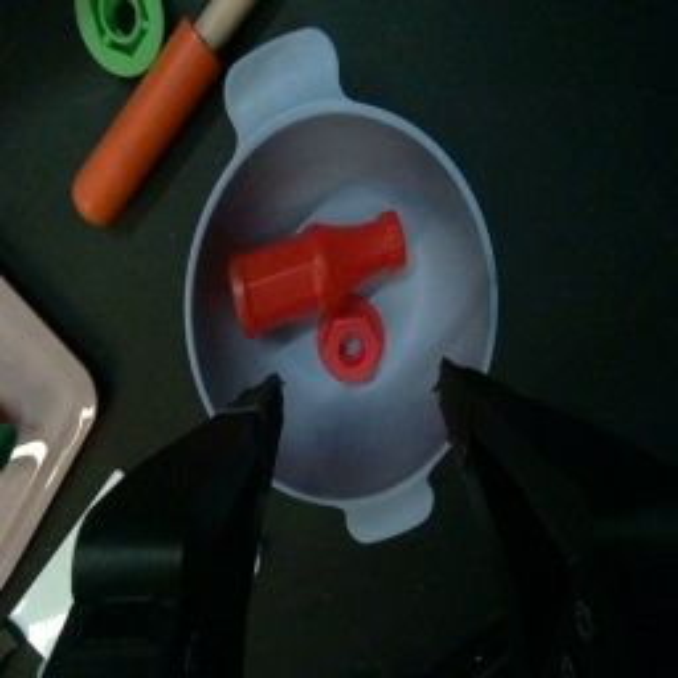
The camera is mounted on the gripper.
Give me the range from the camera to the red nut at pixel (353, 342). Give it in inches. Leave out the unit. -> 8.1
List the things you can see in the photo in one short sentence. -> There is a grey bowl holding a red bottle-shaped object and a red nut, plus a green ring-shaped piece, an orange-handled tool, a pinkish tray and black gripper fingers.
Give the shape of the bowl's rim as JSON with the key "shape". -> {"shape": "oval"}
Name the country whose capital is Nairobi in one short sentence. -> Nairobi is the capital of Kenya.
Camera distance of the point at (162, 205) in inches? Leave out the unit. -> 7.8
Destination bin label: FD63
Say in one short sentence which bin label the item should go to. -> The item should go to bin FD63.
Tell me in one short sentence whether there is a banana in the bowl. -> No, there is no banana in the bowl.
